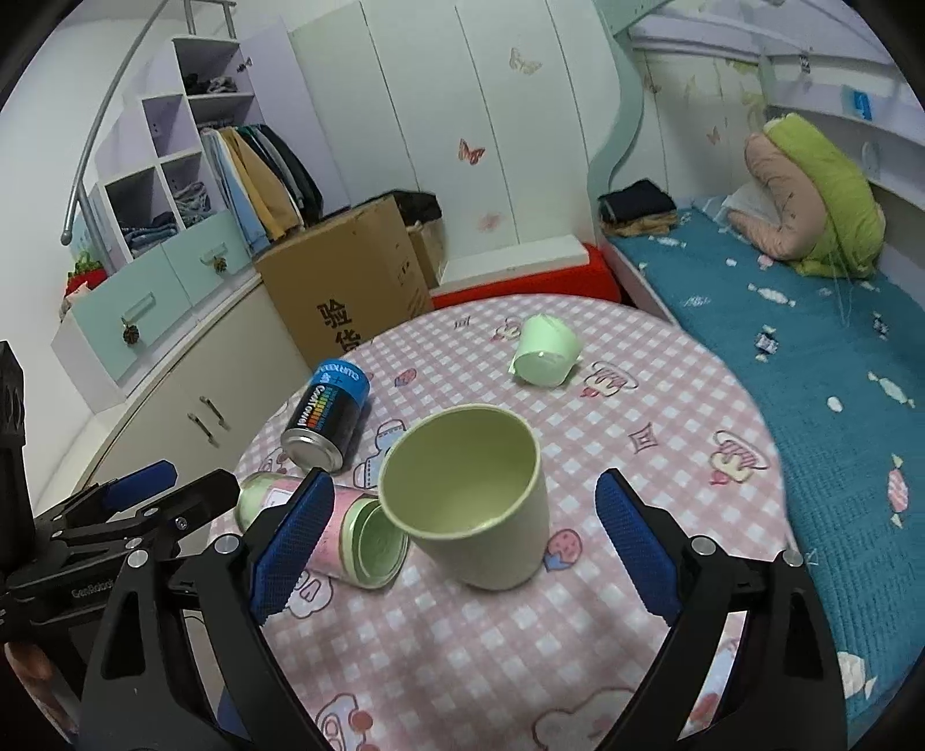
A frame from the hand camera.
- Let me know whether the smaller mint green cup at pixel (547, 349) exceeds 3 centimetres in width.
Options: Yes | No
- Yes
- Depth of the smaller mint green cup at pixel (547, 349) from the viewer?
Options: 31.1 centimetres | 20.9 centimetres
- 31.1 centimetres
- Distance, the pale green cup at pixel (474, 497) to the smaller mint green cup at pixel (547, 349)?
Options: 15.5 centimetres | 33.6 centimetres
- 15.5 centimetres
